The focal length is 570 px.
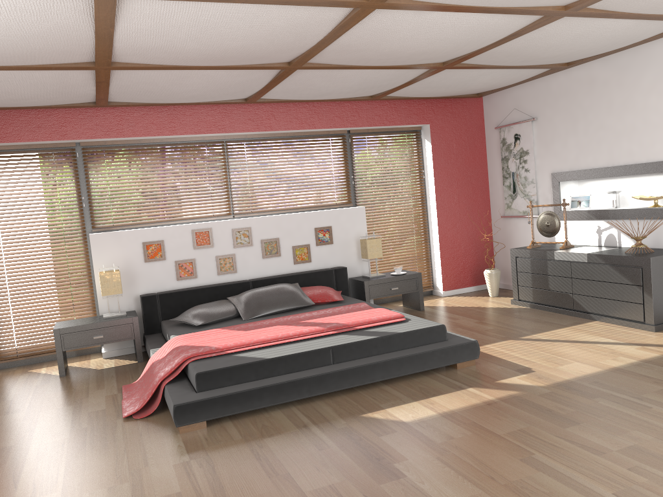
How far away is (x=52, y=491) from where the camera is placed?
284 cm

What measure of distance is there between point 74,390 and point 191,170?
2.52 metres

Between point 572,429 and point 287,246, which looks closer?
point 572,429

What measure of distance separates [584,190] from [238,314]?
3887 millimetres

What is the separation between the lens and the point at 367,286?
6065 millimetres

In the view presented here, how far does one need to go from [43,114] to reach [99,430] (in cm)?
318

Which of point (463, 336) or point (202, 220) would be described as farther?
point (202, 220)

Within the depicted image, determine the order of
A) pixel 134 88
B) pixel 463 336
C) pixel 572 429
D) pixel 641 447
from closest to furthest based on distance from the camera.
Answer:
pixel 641 447 → pixel 572 429 → pixel 463 336 → pixel 134 88

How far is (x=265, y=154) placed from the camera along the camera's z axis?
639 cm

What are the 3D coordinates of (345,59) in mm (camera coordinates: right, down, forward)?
(106, -1439, 4362)

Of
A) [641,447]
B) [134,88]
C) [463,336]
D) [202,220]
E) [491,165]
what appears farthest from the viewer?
[491,165]

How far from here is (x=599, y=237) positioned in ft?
18.9

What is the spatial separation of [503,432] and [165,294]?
3.59 metres

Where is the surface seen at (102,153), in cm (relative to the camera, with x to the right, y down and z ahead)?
(-230, -95, 576)

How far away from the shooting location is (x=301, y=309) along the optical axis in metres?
5.43

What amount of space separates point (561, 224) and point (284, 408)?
396 cm

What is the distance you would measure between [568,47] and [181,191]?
3.87 metres

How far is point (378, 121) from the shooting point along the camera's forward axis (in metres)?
6.64

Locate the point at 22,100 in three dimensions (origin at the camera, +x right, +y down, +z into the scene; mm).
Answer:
(-2463, -1179, 4575)

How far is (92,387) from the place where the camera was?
458 cm

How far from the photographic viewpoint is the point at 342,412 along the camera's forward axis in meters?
3.53

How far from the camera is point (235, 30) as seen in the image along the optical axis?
3.32 metres

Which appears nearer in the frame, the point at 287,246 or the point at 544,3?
the point at 544,3
